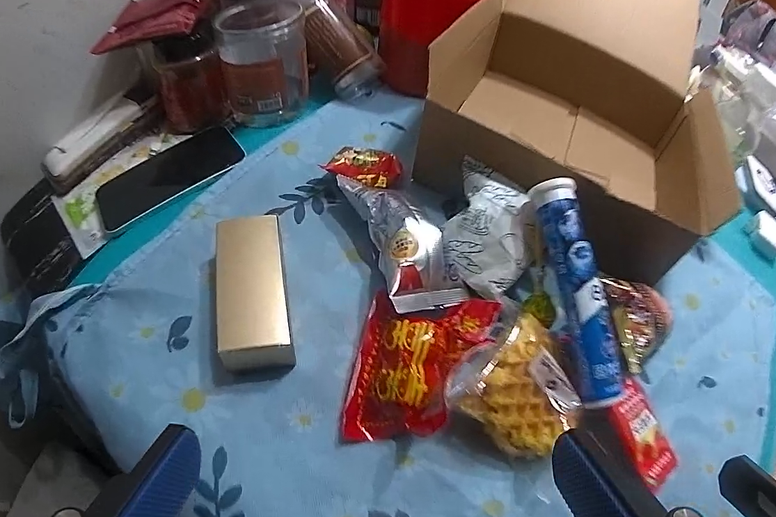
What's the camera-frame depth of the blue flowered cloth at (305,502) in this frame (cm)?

23

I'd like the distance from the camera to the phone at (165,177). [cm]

34

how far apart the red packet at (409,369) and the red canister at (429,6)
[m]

0.32

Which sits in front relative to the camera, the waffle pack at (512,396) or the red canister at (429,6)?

waffle pack

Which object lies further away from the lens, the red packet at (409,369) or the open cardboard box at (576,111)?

open cardboard box

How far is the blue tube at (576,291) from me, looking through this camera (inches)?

9

